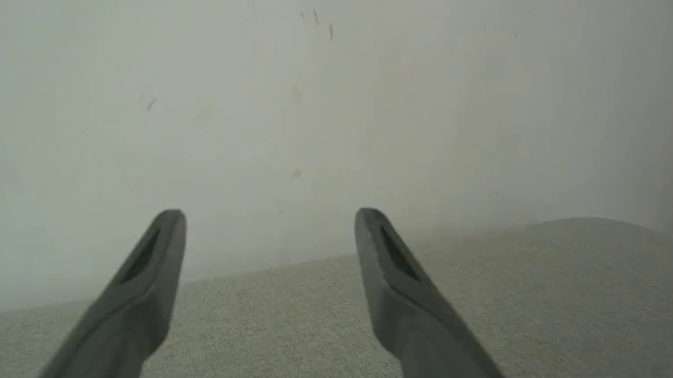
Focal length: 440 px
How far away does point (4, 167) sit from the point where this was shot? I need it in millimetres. 342
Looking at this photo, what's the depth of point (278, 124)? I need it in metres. 0.445
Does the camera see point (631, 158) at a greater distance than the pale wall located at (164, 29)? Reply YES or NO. YES
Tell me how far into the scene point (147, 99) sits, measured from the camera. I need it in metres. 0.376
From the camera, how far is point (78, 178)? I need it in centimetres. 37.4
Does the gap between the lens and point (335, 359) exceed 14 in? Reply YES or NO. NO
